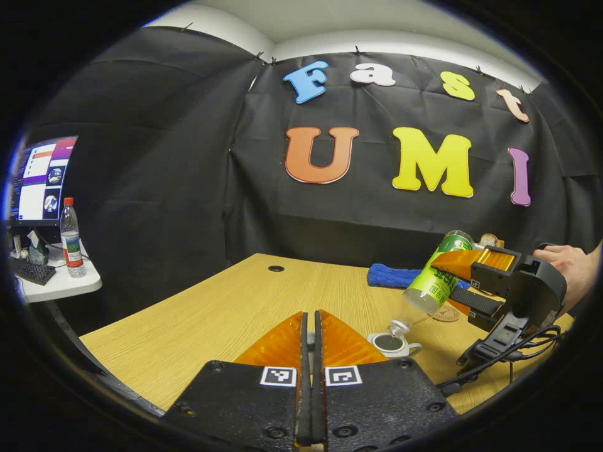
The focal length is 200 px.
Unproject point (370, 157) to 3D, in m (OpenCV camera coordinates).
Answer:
(0.270, -0.310, 0.716)

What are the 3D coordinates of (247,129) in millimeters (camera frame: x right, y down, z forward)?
(-274, -550, 869)

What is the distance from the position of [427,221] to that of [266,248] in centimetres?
67.8

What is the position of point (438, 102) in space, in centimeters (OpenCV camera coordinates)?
(61.0, -65.5, 57.9)

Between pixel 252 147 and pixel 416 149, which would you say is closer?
pixel 416 149

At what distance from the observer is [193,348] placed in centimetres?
20.9

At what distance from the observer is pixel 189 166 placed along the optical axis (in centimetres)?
72.9

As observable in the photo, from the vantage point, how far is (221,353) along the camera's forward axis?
0.215m

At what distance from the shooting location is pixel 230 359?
20.5cm

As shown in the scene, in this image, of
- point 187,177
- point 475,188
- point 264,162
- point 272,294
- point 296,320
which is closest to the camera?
point 296,320

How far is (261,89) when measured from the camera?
0.860 metres

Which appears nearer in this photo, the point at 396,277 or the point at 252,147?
the point at 396,277

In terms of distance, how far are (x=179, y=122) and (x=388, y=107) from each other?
915 millimetres

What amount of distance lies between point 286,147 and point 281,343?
2.964 feet

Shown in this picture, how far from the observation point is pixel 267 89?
85.1 centimetres

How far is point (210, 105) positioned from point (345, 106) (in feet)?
2.114

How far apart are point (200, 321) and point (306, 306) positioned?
0.733 feet

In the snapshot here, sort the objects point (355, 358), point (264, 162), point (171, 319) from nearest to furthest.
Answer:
point (355, 358), point (171, 319), point (264, 162)

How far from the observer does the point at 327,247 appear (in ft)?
2.530

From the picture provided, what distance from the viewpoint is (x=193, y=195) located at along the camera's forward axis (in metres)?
0.764

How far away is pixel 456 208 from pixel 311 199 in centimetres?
57.6

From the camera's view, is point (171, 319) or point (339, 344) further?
point (171, 319)

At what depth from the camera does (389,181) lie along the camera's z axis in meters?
0.687
